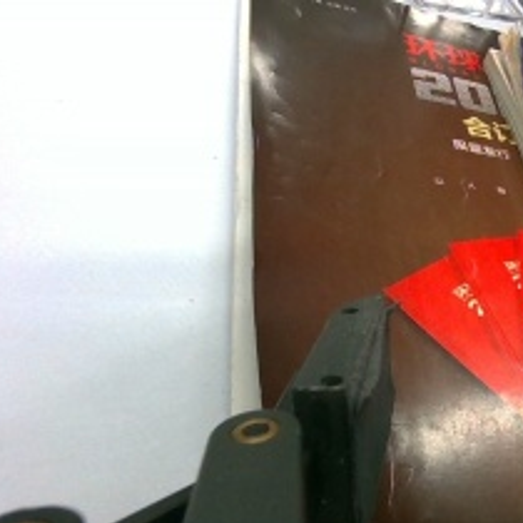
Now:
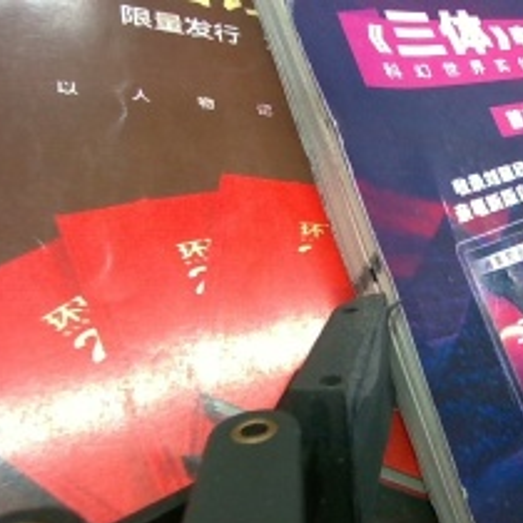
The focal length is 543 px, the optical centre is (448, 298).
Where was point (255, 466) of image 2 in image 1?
on the gripper
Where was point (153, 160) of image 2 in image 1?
[483, 219]
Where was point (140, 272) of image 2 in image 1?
[490, 275]
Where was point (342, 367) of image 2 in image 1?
on the gripper
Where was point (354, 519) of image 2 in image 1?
on the gripper
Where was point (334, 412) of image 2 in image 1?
on the gripper
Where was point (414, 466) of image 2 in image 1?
out of view
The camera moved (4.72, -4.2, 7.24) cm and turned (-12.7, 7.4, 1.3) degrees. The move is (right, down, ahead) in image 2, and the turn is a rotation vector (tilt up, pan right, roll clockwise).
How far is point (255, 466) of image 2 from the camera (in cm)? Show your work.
Same point in image 1: it moves with the camera, so can't triangulate
Estimated depth ≈ 6.0 cm
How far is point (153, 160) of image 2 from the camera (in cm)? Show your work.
Same point in image 1: (483, 219)
Lens distortion: small
With the camera's turn undone = (483, 219) rotated by (12.7, -7.4, -1.3) degrees = (409, 90)
Shift in x = 409 - 153 = 256 px
Pixels from centre = 409 - 448 = -39 px
Depth = (focal length · move right - pixels from centre · move ahead) / shift = (543 · 4.72 - (-39) · 7.24) / 256 = (2562.96 - (-282.36)) / 256 = 2845.32 / 256 = 11.1 cm
